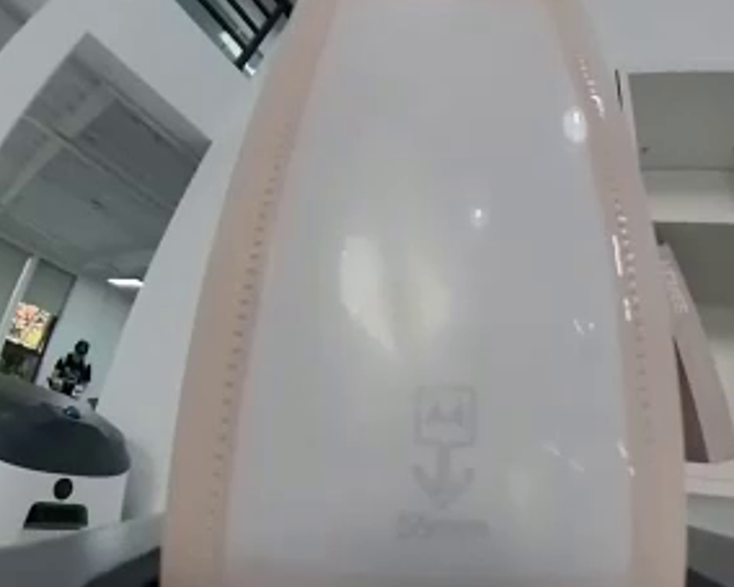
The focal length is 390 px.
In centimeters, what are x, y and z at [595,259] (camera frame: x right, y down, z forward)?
(4.6, -0.7, 7.2)

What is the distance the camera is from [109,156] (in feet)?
7.12

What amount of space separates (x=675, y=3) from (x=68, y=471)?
1.96 meters

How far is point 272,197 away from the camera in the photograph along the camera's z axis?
8.4 centimetres

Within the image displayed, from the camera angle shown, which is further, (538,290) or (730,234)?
(730,234)

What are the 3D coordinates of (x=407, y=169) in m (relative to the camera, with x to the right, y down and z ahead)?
(0.008, -0.027, 0.083)

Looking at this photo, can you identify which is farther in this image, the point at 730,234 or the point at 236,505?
the point at 730,234

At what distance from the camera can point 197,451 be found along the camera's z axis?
0.07 m

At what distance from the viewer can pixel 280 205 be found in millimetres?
83

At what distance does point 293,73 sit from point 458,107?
0.04m

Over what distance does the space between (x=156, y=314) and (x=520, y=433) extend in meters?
1.50

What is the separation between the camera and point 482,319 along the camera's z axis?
0.07 meters

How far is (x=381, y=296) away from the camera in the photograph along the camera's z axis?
0.07m

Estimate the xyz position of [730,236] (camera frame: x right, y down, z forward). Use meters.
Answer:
(0.437, -0.077, 0.359)

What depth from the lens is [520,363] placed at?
67mm

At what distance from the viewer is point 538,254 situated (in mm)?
73

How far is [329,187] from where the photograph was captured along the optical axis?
8.3cm

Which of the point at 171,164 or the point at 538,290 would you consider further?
the point at 171,164

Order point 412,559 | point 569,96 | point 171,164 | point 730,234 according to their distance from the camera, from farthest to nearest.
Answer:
point 171,164, point 730,234, point 569,96, point 412,559

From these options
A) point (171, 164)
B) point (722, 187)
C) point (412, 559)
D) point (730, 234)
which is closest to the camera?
point (412, 559)

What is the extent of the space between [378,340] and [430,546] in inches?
1.51

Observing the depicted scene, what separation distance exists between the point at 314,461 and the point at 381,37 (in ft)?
0.34
